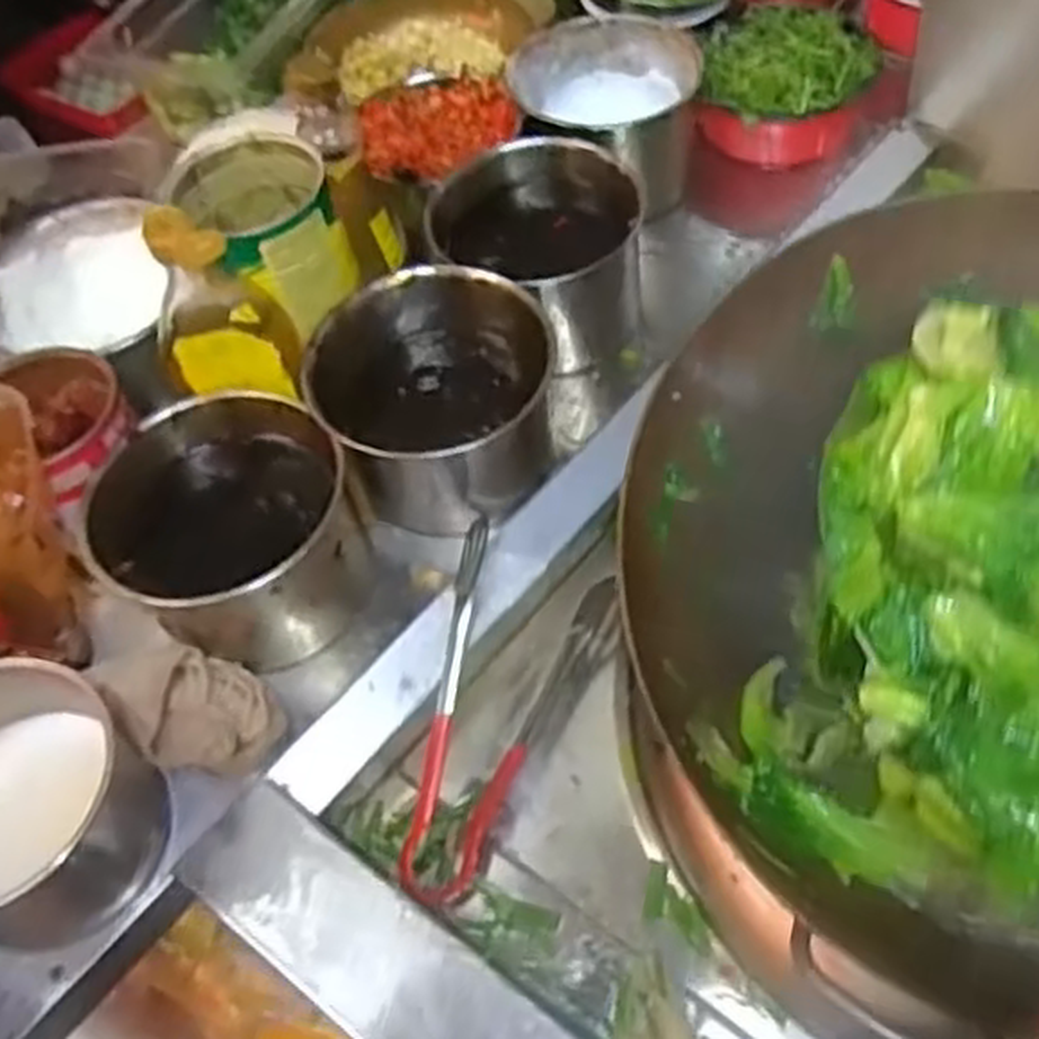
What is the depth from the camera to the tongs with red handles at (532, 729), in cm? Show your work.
Edges: (606, 578), (426, 906)
True size across the line of sight ≈ 23.0 cm
Size in pixels = √((606 - 426)² + (906 - 578)²) = 374 px
Focal length ≈ 1090 px
Distance = focal length × true size / size in pixels = 1090 × 23.0 / 374 = 67.0 cm
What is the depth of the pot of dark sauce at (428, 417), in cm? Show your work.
Edges: (428, 264), (428, 536)
True size across the line of sight ≈ 18.1 cm
Size in pixels = 536 - 264 = 272 px
Distance = focal length × true size / size in pixels = 1090 × 18.1 / 272 = 72.5 cm
